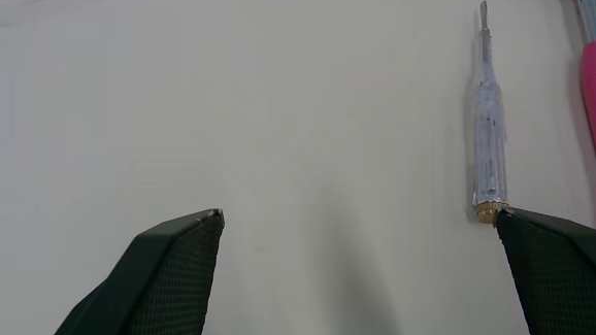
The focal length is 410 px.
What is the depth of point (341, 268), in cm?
16.4
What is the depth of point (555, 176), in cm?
17.7
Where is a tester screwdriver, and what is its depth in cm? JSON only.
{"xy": [489, 158], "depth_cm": 17.2}
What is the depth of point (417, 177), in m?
0.180
